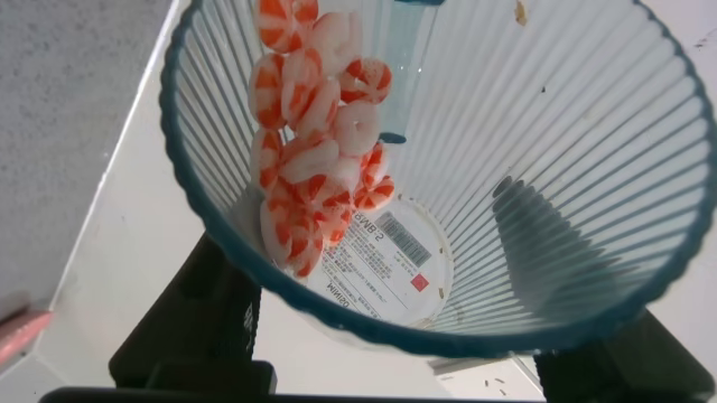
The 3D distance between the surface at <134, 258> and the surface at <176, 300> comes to 46 cm.
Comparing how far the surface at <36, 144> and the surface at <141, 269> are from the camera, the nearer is the surface at <36, 144>.
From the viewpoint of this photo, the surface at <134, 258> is 46 cm away.
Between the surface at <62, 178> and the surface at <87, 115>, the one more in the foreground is the surface at <87, 115>.
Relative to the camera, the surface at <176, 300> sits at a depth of 8 cm.
